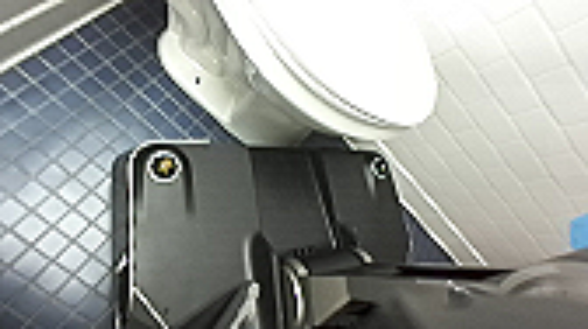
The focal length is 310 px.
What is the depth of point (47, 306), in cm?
64.9
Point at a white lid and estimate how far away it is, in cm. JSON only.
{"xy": [351, 40], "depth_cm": 59.2}
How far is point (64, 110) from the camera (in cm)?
74.1
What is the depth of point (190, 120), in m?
0.894
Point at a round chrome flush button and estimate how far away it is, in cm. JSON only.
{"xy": [162, 169], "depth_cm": 53.4}
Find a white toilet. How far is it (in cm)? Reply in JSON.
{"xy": [295, 68], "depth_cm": 53.8}
